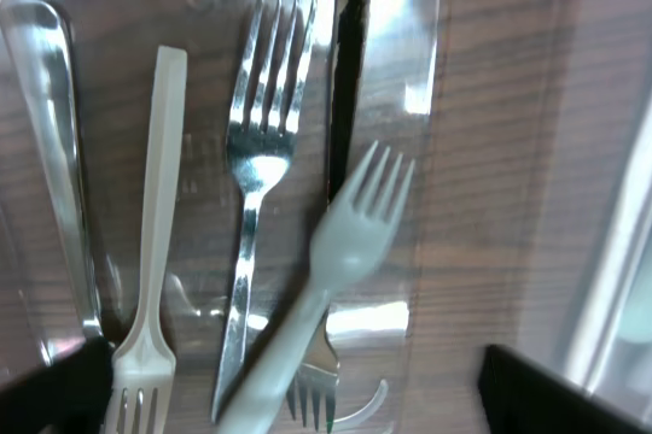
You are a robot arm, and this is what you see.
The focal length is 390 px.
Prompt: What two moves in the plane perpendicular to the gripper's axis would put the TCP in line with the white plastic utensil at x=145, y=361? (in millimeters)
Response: Left 65 millimeters; down 56 millimeters.

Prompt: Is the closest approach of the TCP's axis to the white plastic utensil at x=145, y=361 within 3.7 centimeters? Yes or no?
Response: No.

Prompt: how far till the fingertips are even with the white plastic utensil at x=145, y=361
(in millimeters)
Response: Approx. 52 millimeters.

